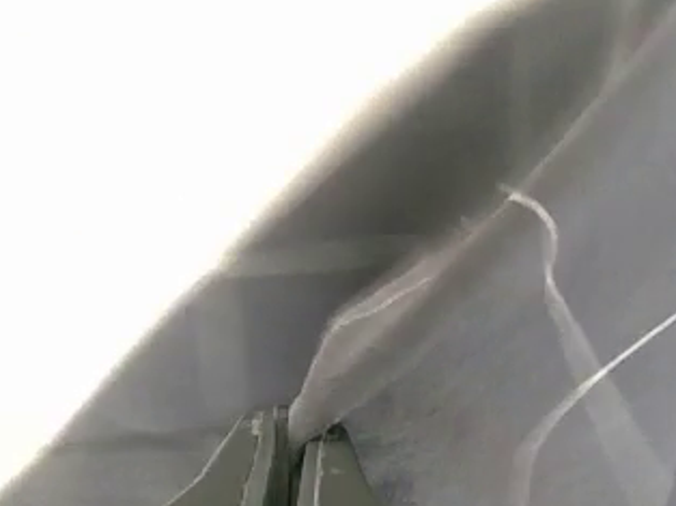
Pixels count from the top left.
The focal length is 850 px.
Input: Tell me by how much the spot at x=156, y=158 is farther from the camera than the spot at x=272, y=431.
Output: around 5.1 centimeters
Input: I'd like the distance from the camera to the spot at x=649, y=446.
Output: around 20.8 centimeters
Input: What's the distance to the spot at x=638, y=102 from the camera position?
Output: around 18.7 centimeters
